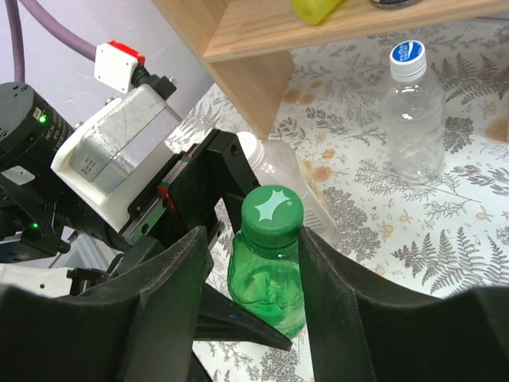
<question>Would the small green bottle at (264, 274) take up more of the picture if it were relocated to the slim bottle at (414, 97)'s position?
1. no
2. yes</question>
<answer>1</answer>
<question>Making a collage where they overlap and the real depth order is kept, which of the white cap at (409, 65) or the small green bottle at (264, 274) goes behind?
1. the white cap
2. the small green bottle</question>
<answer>1</answer>
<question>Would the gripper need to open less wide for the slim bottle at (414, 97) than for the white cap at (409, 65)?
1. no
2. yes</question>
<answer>1</answer>
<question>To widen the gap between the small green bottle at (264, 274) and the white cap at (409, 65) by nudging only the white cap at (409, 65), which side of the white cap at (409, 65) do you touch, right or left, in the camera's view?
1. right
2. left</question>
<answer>2</answer>
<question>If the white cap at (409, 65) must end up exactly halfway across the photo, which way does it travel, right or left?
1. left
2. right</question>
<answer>1</answer>
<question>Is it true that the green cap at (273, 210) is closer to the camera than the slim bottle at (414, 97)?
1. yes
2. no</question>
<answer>1</answer>
